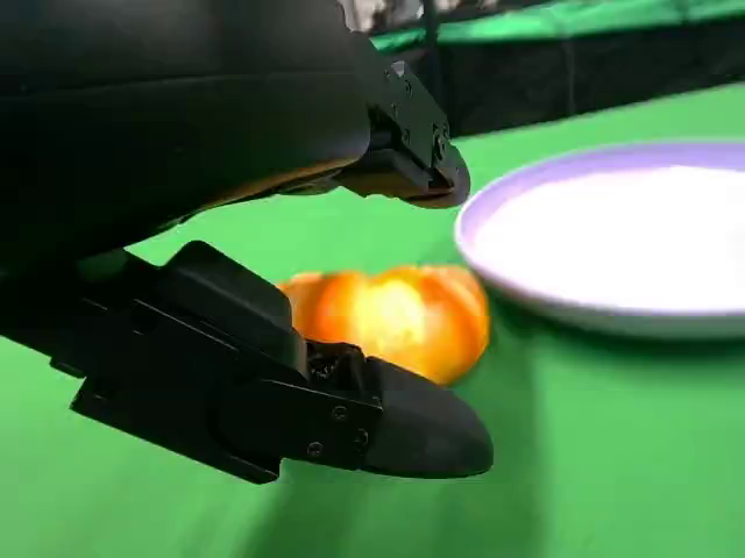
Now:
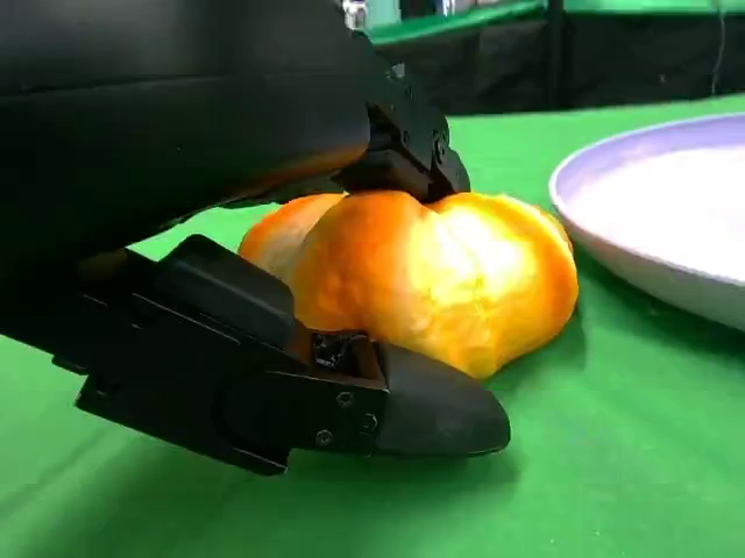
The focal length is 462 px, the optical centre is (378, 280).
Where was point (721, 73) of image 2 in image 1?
[573, 86]
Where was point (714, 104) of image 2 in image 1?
[569, 126]
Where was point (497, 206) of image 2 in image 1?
[429, 271]
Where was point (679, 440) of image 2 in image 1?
[565, 411]
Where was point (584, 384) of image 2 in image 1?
[506, 385]
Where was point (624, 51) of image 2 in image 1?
[495, 73]
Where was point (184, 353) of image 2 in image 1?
on the gripper
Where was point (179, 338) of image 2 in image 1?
on the gripper
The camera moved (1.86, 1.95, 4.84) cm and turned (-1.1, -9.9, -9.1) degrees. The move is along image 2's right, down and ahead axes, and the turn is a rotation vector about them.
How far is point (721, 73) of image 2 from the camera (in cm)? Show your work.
In image 1: (573, 86)
Lens distortion: small
Corrected for the turn = (573, 86) rotated by (1.1, 9.9, 9.1) degrees = (711, 99)
Parallax in y = 99 - 73 = 26 px
Pixels from centre = 99 - 280 = -181 px
Depth = (focal length * move down - pixels from centre * move ahead) / parallax = (462 * 1.95 - (-181) * 4.84) / 26 = (900.9 - (-876.04)) / 26 = 1776.94 / 26 = 68.3 cm
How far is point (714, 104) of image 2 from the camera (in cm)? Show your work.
In image 1: (569, 126)
Lens distortion: small
Corrected for the turn = (569, 126) rotated by (1.1, 9.9, 9.1) degrees = (698, 143)
Parallax in y = 143 - 104 = 39 px
Pixels from centre = 143 - 280 = -137 px
Depth = (focal length * move down - pixels from centre * move ahead) / parallax = (462 * 1.95 - (-137) * 4.84) / 39 = (900.9 - (-663.08)) / 39 = 1563.98 / 39 = 40.1 cm
